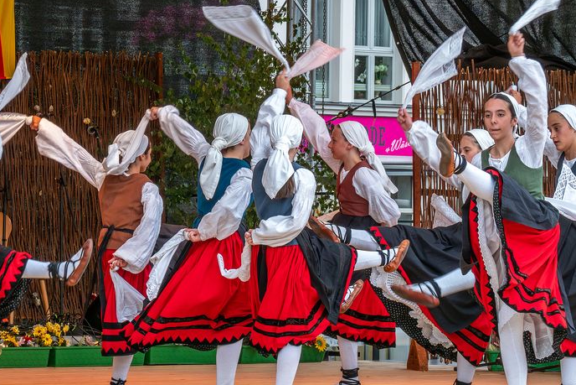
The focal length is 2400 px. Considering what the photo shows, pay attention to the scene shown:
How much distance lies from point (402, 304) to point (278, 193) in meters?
1.81

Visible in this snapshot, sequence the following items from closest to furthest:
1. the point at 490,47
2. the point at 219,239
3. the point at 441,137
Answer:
1. the point at 441,137
2. the point at 219,239
3. the point at 490,47

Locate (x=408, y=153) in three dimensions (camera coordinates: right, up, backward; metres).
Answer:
(1.57, 0.50, -31.15)

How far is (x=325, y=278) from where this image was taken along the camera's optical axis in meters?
8.97

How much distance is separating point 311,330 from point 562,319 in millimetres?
920

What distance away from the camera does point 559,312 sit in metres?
8.75

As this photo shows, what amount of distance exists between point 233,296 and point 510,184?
152 centimetres

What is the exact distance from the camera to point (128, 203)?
10.3 m

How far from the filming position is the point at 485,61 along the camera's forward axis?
15034mm

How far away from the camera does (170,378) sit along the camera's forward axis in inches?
508

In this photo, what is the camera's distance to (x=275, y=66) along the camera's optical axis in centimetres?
1552

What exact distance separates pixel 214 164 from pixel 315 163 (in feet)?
21.1

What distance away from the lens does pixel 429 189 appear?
46.6ft

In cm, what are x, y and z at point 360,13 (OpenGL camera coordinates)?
(98, 243, -3260)

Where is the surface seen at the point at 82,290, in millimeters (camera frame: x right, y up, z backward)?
(-1406, -670, -16434)

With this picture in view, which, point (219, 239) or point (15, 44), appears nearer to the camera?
point (219, 239)

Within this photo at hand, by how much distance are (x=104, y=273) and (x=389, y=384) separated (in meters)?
2.56

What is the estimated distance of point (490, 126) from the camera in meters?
9.36

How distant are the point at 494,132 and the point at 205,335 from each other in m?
1.38

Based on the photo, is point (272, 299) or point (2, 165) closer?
point (272, 299)

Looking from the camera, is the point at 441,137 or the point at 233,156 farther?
the point at 233,156

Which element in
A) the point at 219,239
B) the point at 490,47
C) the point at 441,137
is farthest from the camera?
the point at 490,47

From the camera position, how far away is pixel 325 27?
93.7 feet
